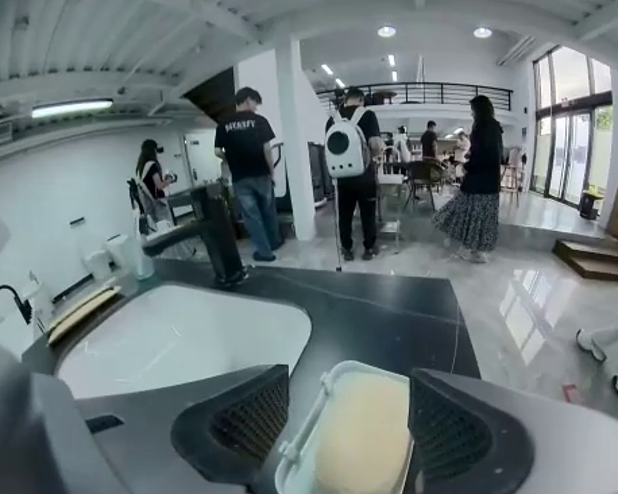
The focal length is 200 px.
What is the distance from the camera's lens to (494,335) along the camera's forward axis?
0.892m

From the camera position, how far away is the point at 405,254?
6.538 feet

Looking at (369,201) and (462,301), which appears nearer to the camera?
(462,301)

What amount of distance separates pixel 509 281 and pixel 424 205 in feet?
5.400

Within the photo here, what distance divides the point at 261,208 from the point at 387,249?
1464 millimetres

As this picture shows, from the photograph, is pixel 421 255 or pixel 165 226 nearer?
pixel 165 226

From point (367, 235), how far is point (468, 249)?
1020 millimetres

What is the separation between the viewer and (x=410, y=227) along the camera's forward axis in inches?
89.24

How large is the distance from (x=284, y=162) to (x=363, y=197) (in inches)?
65.63

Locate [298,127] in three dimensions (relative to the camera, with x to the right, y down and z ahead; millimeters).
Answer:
(-149, -1403, 2276)

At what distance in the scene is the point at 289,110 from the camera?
221.2 cm

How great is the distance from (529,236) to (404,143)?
2.382m

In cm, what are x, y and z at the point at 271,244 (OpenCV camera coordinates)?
(-45.3, -2.8, 251.0)

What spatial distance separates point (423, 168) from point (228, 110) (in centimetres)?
354.7

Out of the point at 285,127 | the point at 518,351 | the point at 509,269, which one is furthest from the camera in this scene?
the point at 285,127

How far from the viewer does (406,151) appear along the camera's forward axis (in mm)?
3056

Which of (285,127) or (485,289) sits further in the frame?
(285,127)

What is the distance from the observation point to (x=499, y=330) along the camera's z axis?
913 millimetres

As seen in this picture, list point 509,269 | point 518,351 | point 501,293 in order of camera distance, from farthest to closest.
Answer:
point 509,269 → point 501,293 → point 518,351

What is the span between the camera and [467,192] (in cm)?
150.6

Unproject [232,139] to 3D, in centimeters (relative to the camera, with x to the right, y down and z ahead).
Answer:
(-71.4, -98.4, 178.0)

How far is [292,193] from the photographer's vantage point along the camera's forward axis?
2.604m

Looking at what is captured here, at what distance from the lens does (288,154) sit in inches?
95.72
